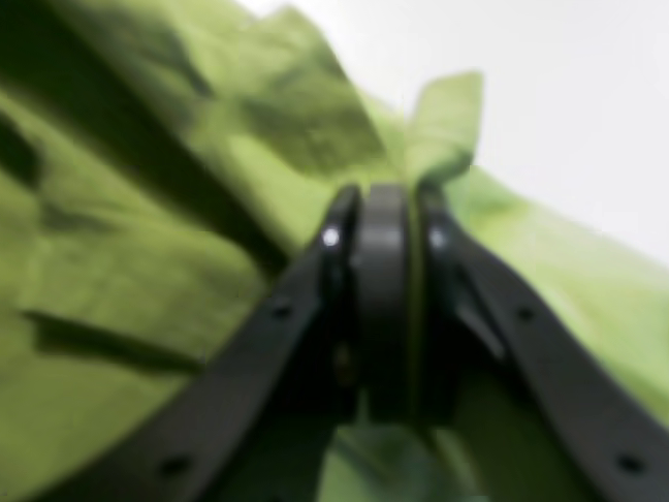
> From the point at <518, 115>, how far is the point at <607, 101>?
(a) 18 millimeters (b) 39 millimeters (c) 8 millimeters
b
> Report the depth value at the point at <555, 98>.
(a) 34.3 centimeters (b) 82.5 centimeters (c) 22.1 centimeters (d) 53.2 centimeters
c
